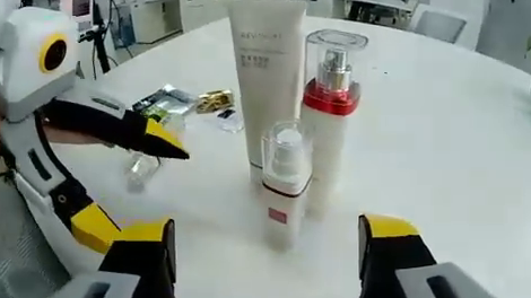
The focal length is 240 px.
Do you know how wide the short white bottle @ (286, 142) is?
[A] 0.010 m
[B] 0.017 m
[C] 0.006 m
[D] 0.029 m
[D] 0.029 m
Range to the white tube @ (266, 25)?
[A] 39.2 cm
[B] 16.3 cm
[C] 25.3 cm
[B] 16.3 cm
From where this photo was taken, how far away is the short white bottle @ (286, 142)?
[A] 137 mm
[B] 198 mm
[A] 137 mm
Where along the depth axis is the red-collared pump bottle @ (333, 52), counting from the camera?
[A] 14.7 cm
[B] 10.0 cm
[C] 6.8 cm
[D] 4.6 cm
[A] 14.7 cm
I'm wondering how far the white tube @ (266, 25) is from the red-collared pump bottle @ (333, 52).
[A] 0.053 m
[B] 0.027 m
[A] 0.053 m
